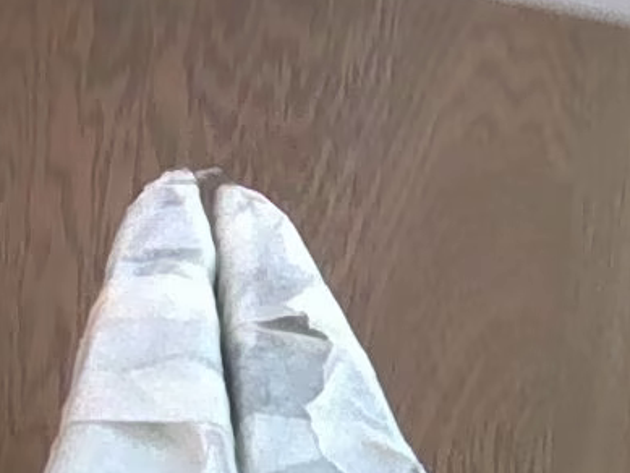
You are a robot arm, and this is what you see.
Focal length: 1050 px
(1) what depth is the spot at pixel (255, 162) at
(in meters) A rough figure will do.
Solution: 0.66 metres
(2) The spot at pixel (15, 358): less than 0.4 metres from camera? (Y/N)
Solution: N
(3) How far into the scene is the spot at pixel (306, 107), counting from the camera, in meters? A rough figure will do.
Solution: 0.67 metres
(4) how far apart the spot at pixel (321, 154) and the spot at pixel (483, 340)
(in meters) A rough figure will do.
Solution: 0.15 metres
